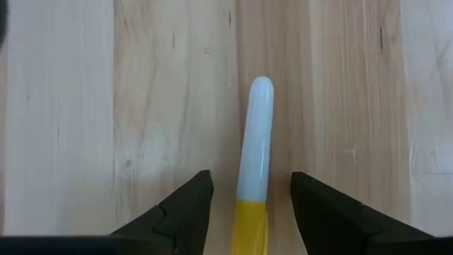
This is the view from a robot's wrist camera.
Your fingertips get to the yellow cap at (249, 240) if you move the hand 0.002 metres left, 0.014 metres down and 0.017 metres back.
